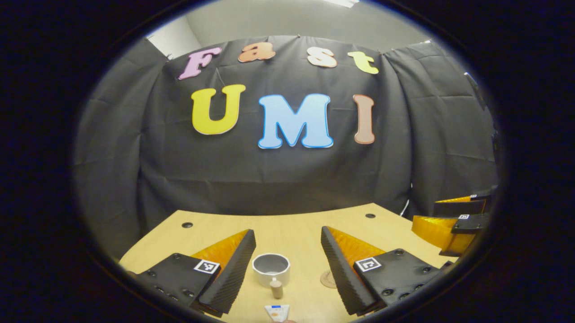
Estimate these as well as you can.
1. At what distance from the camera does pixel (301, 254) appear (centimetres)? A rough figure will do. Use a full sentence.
The estimated depth of pixel (301, 254) from the camera is 37 centimetres.
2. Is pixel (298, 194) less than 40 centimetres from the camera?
No.
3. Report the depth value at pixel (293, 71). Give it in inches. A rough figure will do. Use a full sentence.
From the viewpoint of this photo, pixel (293, 71) is 24 inches away.
